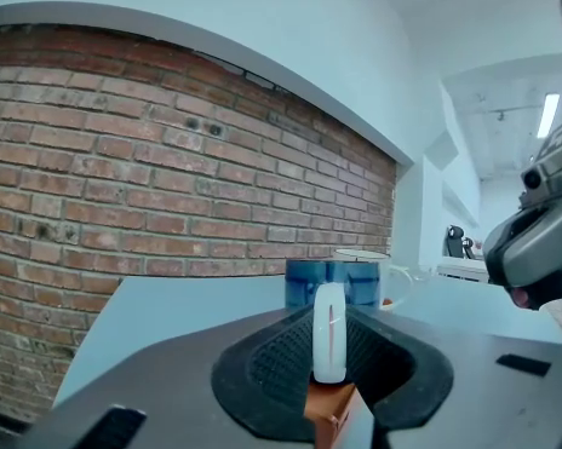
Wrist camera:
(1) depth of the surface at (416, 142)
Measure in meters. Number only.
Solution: 0.882
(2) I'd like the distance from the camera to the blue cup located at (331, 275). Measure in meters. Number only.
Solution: 0.119
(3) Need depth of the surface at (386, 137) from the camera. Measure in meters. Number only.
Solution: 0.721
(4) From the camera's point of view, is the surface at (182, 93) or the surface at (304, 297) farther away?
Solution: surface at (182, 93)
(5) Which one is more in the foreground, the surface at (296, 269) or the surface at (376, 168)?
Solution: surface at (296, 269)
